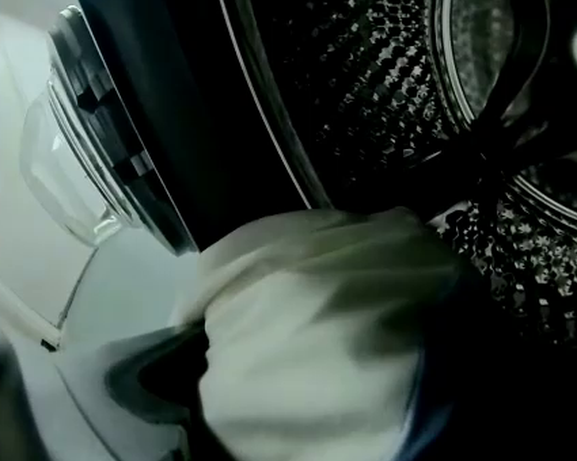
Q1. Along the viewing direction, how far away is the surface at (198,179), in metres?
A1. 0.13 metres.

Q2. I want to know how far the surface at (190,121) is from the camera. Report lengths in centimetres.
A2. 12 centimetres.

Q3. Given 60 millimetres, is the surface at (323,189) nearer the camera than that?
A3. No.

